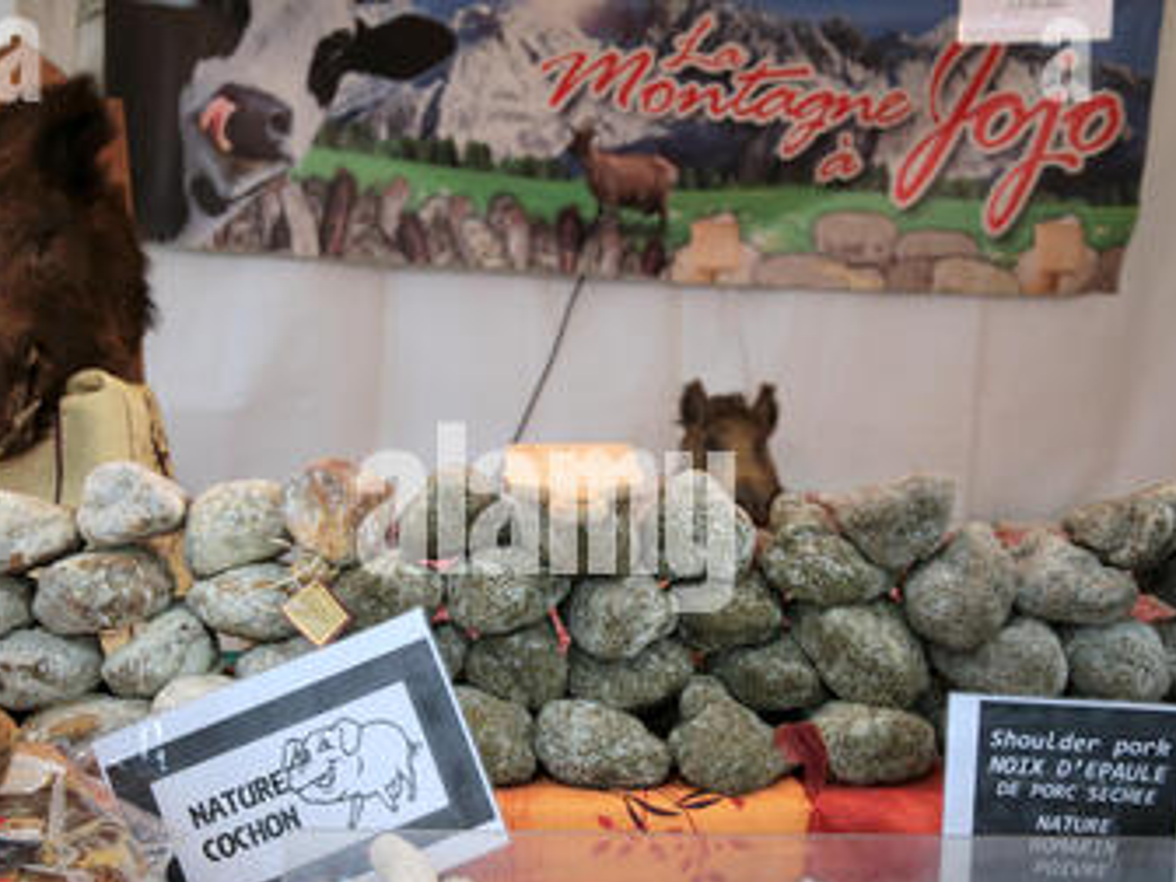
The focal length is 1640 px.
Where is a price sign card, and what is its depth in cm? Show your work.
Pixel: (309, 775)
Edges: (120, 799), (467, 729)
Span in pixels = √((467 - 120)² + (799 - 729)²) = 354 px
Real span ≈ 34.0 cm
Depth = focal length · real span / span in pixels = 1640 · 34.0 / 354 = 157.5 cm
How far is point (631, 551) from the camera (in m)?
1.76
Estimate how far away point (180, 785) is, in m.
1.57
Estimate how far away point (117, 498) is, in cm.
172.8
